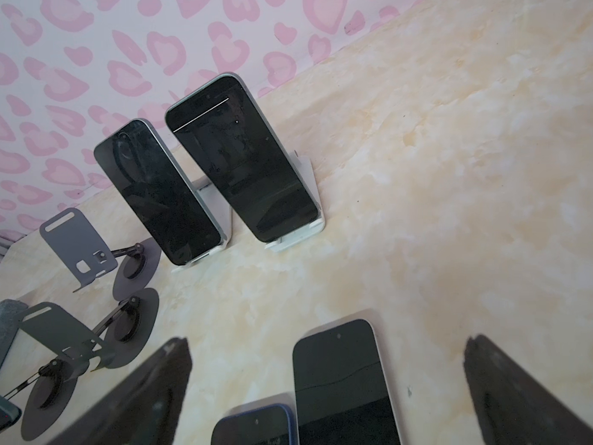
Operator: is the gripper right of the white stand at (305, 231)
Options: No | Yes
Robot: Yes
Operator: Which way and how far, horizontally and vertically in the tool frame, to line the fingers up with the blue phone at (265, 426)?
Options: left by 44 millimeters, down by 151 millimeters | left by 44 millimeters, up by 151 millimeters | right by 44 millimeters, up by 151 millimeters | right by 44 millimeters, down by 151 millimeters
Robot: left by 44 millimeters, down by 151 millimeters
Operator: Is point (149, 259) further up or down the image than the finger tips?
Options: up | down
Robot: up
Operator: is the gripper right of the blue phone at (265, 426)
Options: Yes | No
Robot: Yes
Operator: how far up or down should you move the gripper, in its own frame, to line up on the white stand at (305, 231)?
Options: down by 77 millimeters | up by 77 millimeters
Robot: down by 77 millimeters
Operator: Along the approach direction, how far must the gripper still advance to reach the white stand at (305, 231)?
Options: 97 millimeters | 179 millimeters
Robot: 179 millimeters
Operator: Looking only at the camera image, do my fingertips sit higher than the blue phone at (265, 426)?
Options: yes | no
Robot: yes
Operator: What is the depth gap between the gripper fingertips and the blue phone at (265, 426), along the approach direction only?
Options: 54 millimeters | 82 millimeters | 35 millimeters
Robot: 54 millimeters
